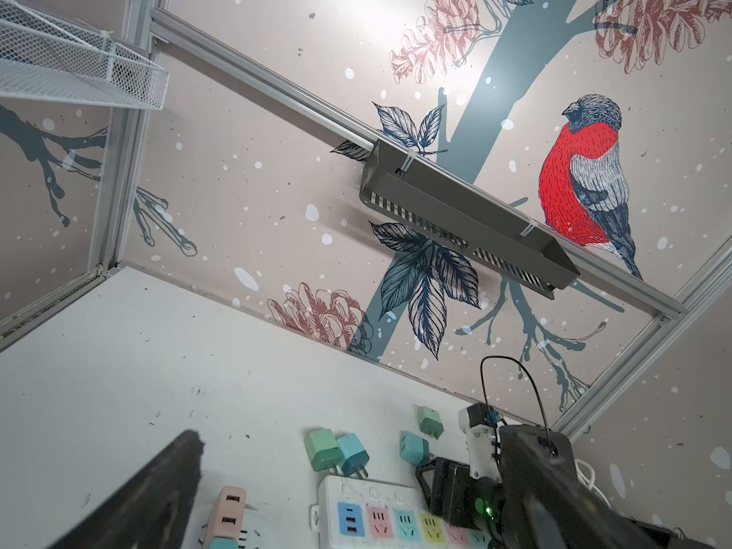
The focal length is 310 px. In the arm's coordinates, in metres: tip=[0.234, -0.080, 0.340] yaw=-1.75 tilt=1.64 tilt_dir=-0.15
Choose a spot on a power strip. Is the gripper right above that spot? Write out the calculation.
Power strip: pixel (365, 513)
Spot straight below the gripper: below the picture
Error right in the picture ≈ 0.175 m
Error up in the picture ≈ 0.188 m
Picture right, in the arm's axes = (cos(yaw), sin(yaw)) = (cos(-1.75), sin(-1.75)) = (-0.178, -0.984)
Picture up, in the arm's axes = (-sin(yaw), cos(yaw)) = (0.984, -0.178)
Move = error right × picture right + error up × picture up = 0.175 × (-0.178, -0.984) + 0.188 × (0.984, -0.178) = (0.154, -0.206) m
Goal = tip + move = (0.234, -0.080) + (0.154, -0.206) = (0.388, -0.286) m
Distance to move = √(0.154² + (-0.206)²) = 0.257 m
Lined up (within 0.02 m)? 0.257 ≥ 0.02, so no
